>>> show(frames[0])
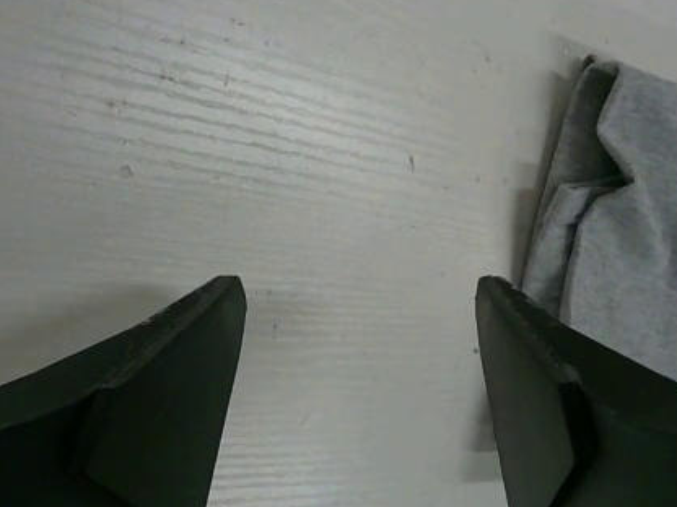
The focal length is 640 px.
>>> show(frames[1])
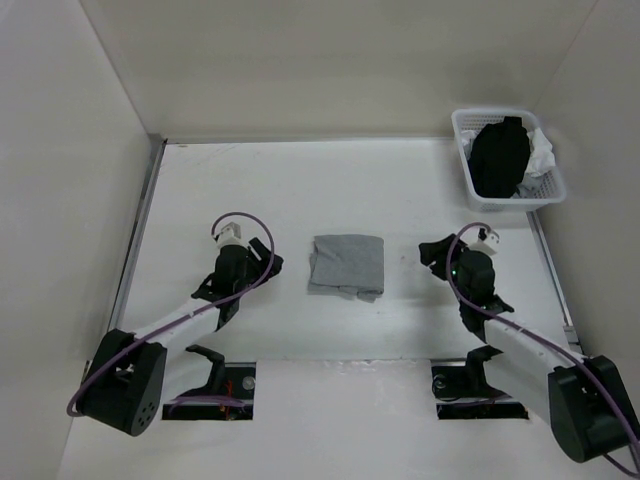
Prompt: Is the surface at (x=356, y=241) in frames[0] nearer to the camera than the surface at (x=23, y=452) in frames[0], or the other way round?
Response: The surface at (x=23, y=452) in frames[0].

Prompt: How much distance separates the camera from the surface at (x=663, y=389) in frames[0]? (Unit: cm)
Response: 7.8 centimeters.

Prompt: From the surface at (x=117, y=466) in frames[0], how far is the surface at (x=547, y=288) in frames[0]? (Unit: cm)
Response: 18.8 centimeters.

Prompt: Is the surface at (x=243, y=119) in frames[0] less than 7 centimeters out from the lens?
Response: No.

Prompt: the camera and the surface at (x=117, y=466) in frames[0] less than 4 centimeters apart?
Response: No.

